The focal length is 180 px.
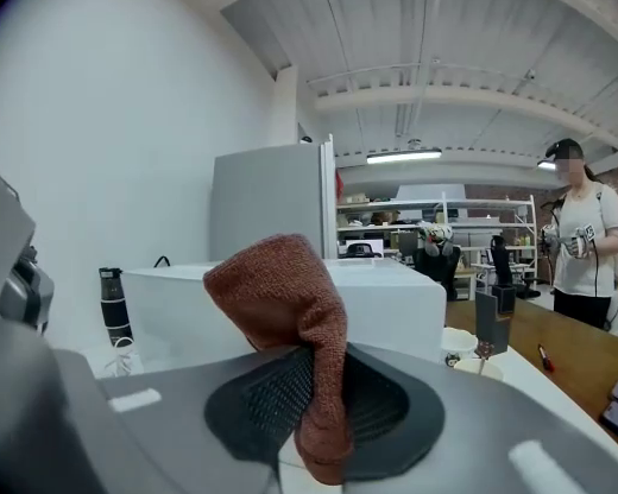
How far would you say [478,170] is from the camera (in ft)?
8.510

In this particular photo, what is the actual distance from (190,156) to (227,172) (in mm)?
250

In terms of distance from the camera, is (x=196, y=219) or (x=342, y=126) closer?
(x=196, y=219)

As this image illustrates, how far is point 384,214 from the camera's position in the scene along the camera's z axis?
3.260 m

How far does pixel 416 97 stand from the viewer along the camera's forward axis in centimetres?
149.5

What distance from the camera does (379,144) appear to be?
276.5 cm

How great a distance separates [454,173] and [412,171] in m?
0.898

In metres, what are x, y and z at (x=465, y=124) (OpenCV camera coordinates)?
(2.272, -1.911, 1.807)

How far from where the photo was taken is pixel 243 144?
3.688 feet

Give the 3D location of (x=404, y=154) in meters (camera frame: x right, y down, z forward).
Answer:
(1.410, -1.420, 2.327)

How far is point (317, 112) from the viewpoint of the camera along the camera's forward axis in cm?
191.5

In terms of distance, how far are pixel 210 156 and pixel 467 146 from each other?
392.8 centimetres

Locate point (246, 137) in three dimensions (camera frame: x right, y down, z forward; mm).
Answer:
(-452, -771, 1150)

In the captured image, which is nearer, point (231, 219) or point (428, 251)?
point (231, 219)

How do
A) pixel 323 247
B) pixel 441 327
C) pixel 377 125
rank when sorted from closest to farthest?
pixel 441 327
pixel 323 247
pixel 377 125

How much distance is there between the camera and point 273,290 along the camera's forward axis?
9.8 centimetres

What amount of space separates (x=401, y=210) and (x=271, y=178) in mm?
3129

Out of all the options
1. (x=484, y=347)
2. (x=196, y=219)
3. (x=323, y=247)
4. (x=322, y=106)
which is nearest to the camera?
(x=484, y=347)

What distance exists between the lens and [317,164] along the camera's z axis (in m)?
0.699

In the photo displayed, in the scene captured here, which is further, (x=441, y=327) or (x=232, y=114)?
(x=232, y=114)

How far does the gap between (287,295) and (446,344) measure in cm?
41.5

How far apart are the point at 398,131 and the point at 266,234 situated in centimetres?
286.6

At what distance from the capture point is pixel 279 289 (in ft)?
0.321
